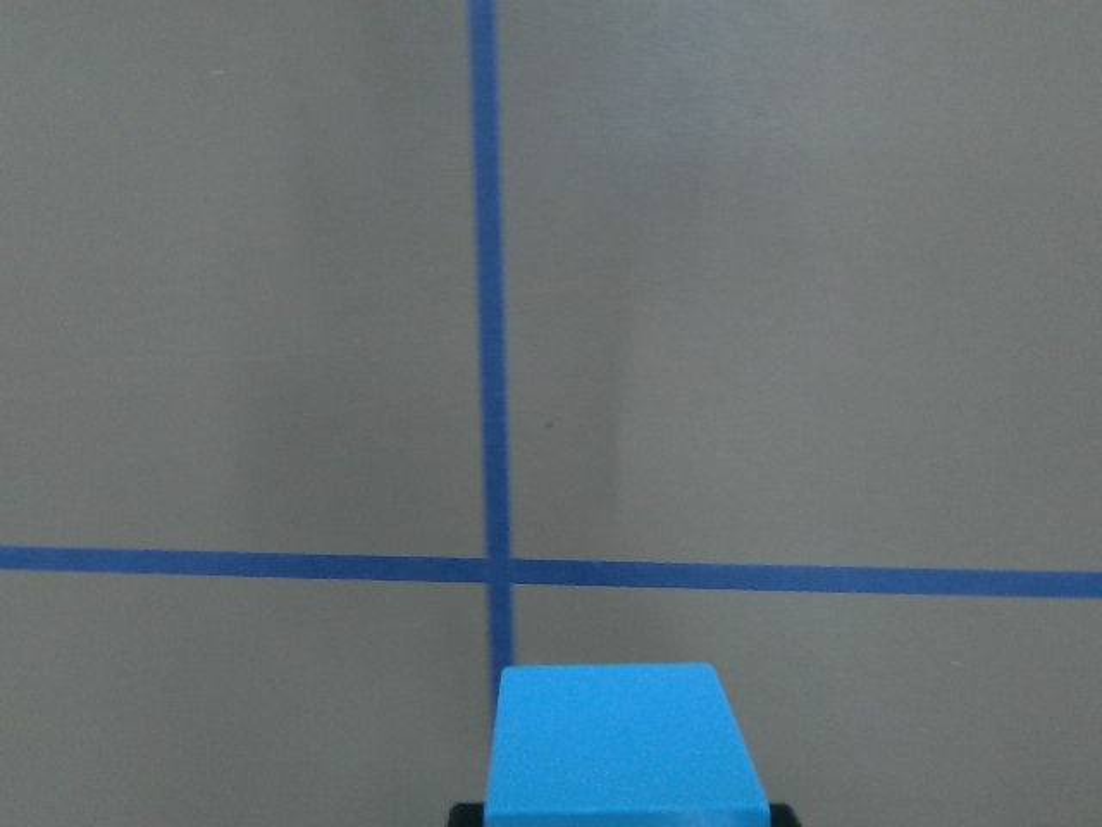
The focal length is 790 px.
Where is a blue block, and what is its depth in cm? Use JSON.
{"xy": [598, 745], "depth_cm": 14.7}
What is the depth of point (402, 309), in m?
0.30
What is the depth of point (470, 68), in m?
0.29
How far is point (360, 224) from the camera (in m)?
0.30
